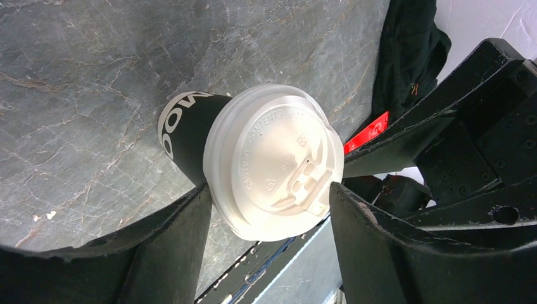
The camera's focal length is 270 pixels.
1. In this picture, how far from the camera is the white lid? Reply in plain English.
The camera sees the white lid at a depth of 141mm.
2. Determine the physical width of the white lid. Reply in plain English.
To grasp the white lid, the gripper must open about 78mm.
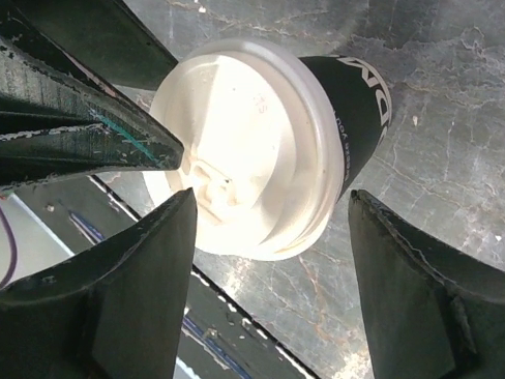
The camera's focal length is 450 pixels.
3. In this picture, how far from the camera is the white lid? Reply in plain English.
The camera sees the white lid at a depth of 162mm.
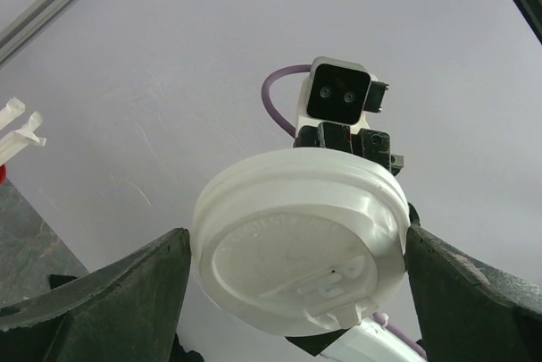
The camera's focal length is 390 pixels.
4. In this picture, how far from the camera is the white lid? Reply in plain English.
The camera sees the white lid at a depth of 127mm.
